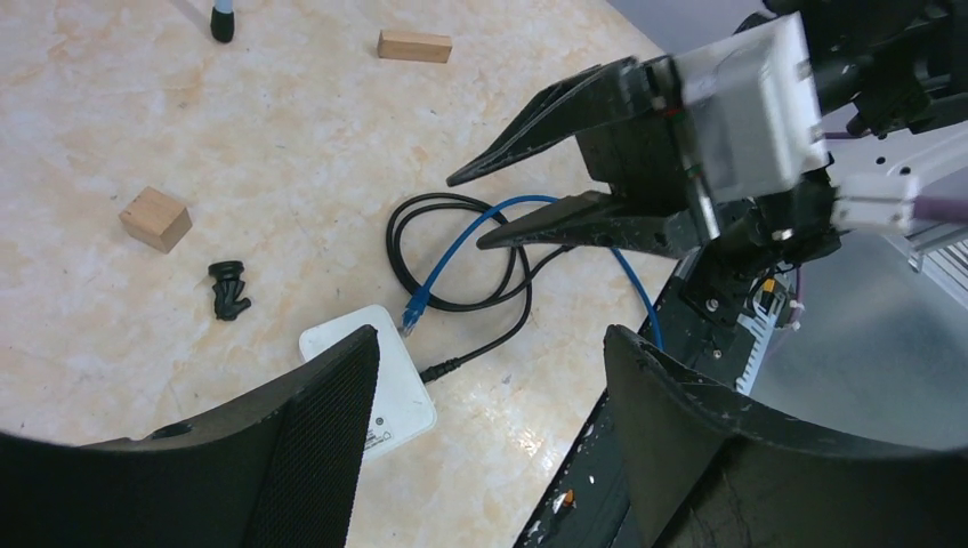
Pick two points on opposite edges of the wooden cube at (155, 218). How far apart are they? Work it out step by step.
Physical size: about 3.7 cm
Opposite edges: (144, 242), (167, 197)
Apparent size = sqrt((167 - 144)^2 + (242 - 197)^2) = 51 px
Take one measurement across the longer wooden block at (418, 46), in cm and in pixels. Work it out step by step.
Physical size: about 7.6 cm
Opposite edges: (378, 43), (451, 49)
Apparent size = sqrt((451 - 378)^2 + (49 - 43)^2) = 73 px
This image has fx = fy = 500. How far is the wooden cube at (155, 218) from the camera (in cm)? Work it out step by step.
Depth = focal length * physical size / apparent size = 500 * 3.7 / 51 = 36.3 cm
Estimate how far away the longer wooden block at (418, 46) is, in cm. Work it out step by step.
Depth = focal length * physical size / apparent size = 500 * 7.6 / 73 = 52.1 cm
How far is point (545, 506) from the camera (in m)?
0.388
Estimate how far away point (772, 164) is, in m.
0.150
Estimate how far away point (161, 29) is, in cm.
43.3
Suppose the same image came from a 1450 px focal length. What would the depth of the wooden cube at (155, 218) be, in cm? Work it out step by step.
Depth = focal length * physical size / apparent size = 1450 * 3.7 / 51 = 105.2 cm
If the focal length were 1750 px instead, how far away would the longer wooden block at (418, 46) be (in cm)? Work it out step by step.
Depth = focal length * physical size / apparent size = 1750 * 7.6 / 73 = 182.2 cm
